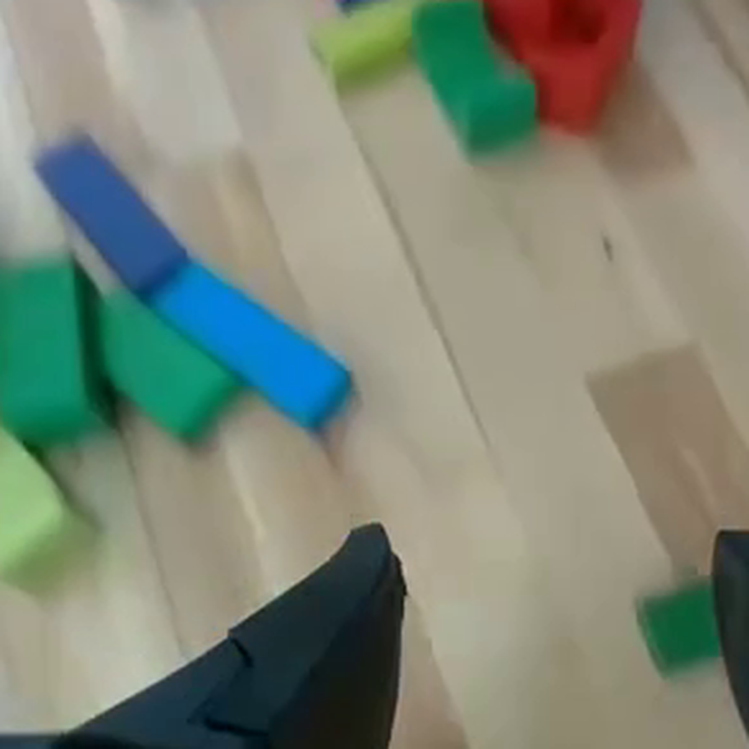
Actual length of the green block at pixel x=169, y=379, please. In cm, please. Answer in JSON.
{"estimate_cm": 5.4}

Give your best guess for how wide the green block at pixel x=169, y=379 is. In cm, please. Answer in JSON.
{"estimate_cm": 2.8}

